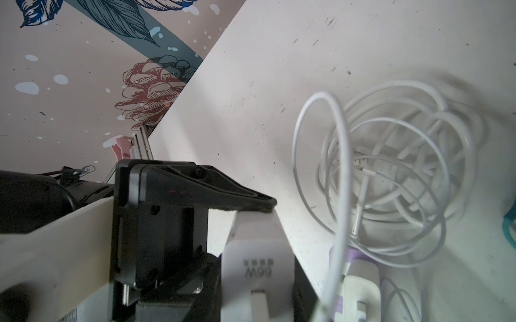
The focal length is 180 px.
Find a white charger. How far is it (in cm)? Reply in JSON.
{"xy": [256, 261], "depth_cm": 7.0}
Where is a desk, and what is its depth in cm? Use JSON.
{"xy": [265, 83], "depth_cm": 34.8}
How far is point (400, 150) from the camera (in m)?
0.221
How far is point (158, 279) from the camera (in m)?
0.125
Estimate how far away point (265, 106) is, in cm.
33.8
